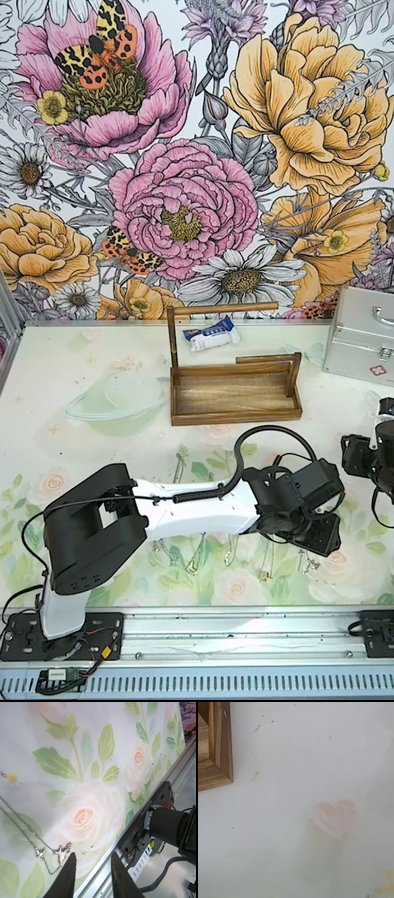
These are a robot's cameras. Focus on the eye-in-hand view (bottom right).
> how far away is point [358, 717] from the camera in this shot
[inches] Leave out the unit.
10.1
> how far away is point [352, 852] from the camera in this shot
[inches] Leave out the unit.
8.5
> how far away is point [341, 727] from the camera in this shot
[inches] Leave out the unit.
10.1
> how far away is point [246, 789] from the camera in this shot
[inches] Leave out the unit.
10.0
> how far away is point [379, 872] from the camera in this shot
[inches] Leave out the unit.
8.2
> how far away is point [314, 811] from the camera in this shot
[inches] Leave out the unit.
9.2
